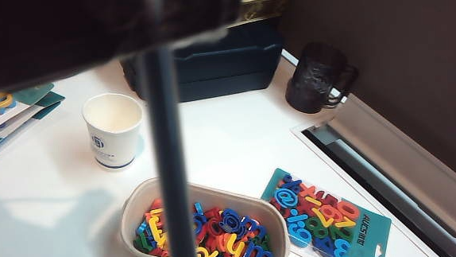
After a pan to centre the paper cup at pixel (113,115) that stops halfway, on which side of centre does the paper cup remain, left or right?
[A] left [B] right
A
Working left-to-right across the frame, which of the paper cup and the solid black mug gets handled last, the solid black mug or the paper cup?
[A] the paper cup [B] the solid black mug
B
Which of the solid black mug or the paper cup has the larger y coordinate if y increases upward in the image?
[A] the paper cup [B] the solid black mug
B
